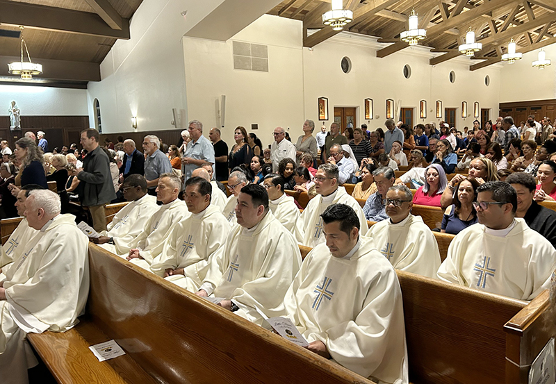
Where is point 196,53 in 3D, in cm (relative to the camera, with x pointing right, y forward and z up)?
(-200, 976, 339)

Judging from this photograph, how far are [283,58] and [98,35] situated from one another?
17.8 ft

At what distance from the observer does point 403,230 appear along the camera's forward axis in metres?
3.12

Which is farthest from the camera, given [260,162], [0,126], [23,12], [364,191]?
[0,126]

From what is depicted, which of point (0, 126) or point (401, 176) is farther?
point (0, 126)

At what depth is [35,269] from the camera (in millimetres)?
2967

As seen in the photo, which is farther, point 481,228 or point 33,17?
point 33,17

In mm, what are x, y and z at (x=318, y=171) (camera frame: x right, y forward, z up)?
(420, 4117, 208)

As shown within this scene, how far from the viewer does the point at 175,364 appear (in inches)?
83.7

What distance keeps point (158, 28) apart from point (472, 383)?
35.6 feet

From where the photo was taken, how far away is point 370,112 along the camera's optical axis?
606 inches

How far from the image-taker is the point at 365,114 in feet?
50.2

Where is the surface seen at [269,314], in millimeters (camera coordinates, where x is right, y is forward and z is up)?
(-57, 2598, -797)

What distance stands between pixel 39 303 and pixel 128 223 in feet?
5.49

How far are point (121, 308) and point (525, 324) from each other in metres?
2.29

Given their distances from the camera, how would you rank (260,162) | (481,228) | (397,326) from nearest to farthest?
(397,326) → (481,228) → (260,162)

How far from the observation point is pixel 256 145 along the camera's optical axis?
29.6 feet

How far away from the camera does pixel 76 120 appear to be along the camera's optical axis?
17984mm

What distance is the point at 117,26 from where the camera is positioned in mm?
11617

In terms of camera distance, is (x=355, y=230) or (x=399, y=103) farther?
(x=399, y=103)

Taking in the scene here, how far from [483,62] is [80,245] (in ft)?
71.1

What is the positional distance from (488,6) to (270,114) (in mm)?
7351

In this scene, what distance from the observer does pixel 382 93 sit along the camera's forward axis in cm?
1572
